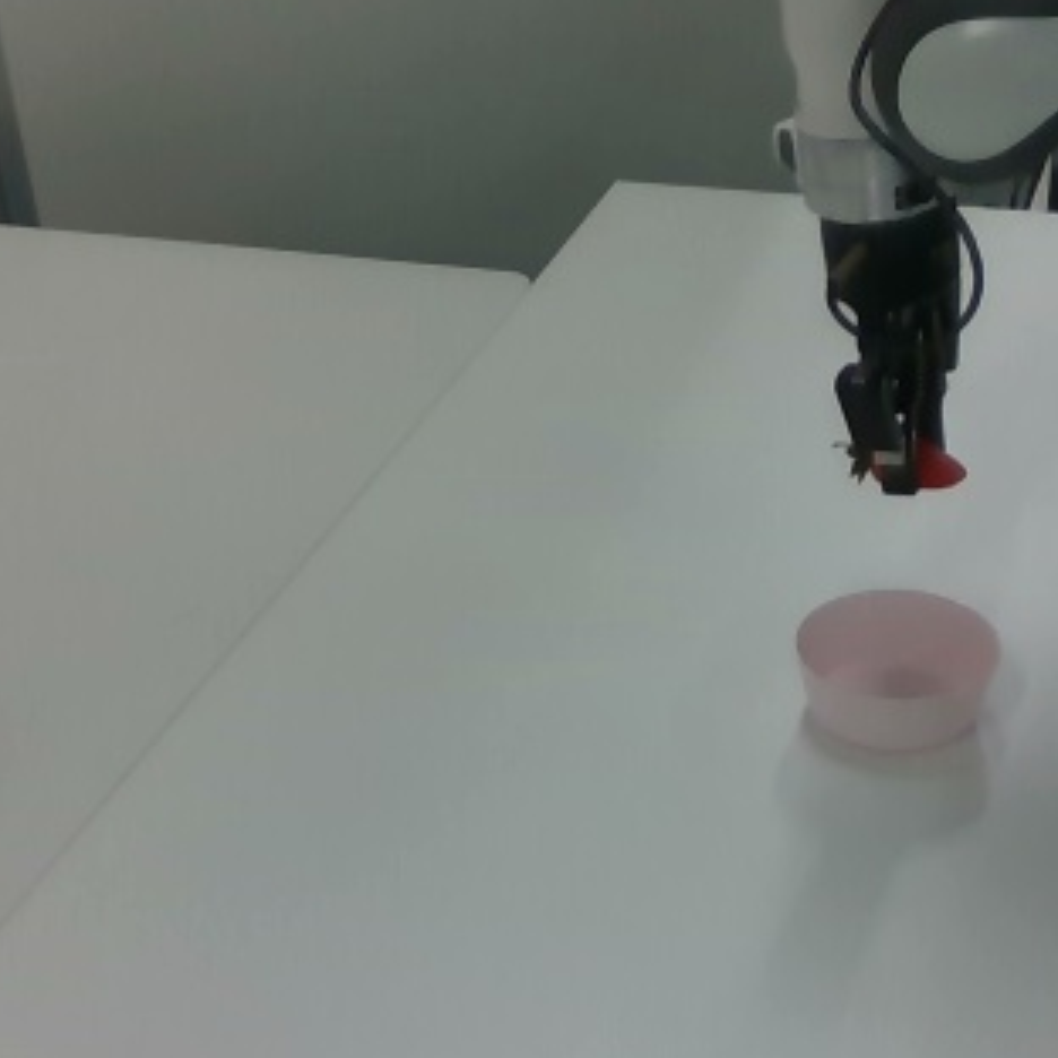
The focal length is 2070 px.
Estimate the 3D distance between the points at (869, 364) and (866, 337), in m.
0.02
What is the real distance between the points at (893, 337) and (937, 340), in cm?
5.6
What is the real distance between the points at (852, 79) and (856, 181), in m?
0.05
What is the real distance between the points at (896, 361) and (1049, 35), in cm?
25.9
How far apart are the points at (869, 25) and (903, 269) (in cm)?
13.9
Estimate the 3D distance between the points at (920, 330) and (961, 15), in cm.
24.8
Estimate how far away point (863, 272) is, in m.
1.14
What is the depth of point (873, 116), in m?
1.08
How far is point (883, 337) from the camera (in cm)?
115.5
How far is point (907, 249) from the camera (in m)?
1.12
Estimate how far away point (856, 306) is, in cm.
115.5
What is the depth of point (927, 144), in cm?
98.0
